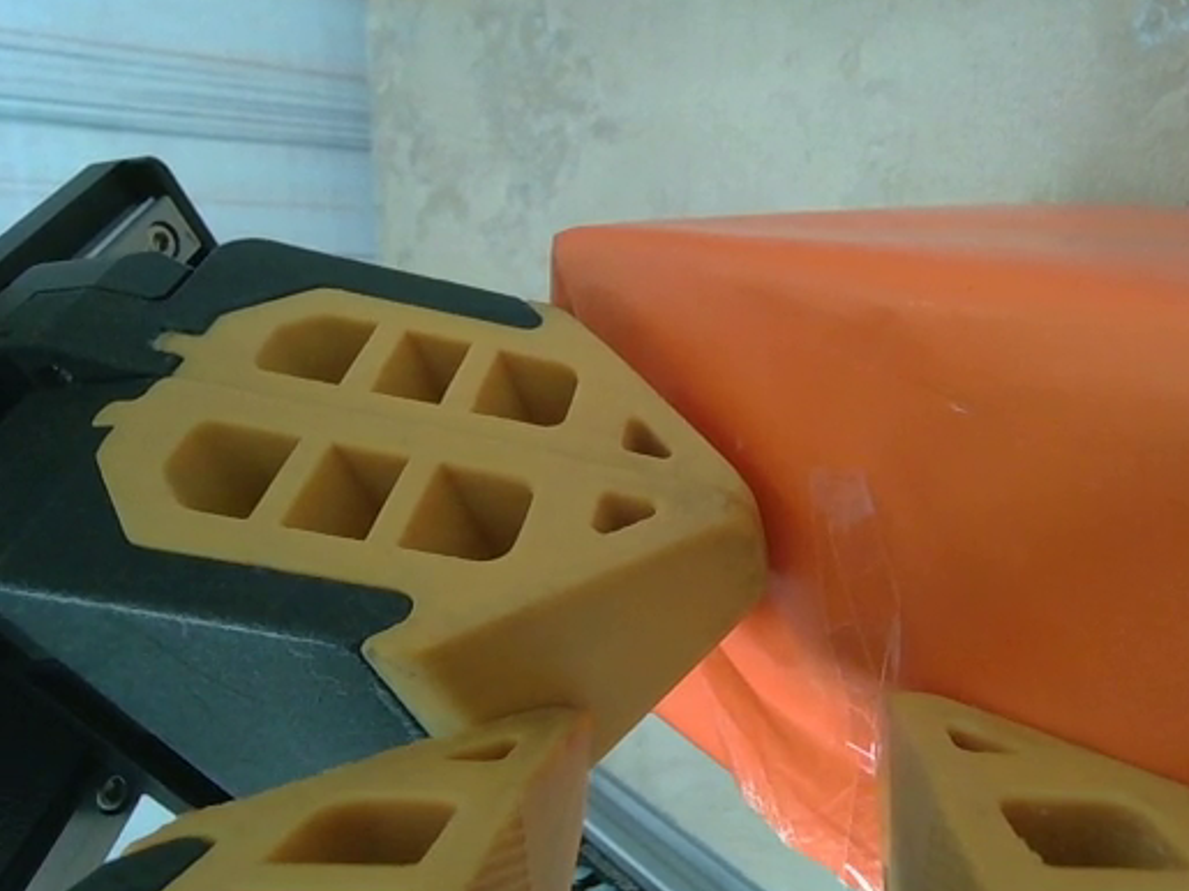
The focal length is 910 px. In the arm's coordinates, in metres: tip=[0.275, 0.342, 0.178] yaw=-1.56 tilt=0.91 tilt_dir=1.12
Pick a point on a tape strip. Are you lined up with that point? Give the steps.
Tape strip: pixel (860, 557)
Spot straight below the gripper: (815, 707)
Offset right in the image ~ 0.008 m
Offset up in the image ~ 0.019 m
Image right, in the arm's axes = (cos(yaw), sin(yaw)) = (cos(-1.56), sin(-1.56)) = (0.011, -1.000)
Image up, in the arm's axes = (-sin(yaw), cos(yaw)) = (1.000, 0.011)
Move = offset right * image right + offset up * image up = 0.008 * (0.011, -1.000) + 0.019 * (1.000, 0.011) = (0.019, -0.008) m
Target = tip + move = (0.275, 0.342) + (0.019, -0.008) = (0.294, 0.334) m
Distance to move = sqrt(0.019**2 + (-0.008)**2) = 0.021 m
Lined up (within 0.02 m)? 0.021 >= 0.02, so no
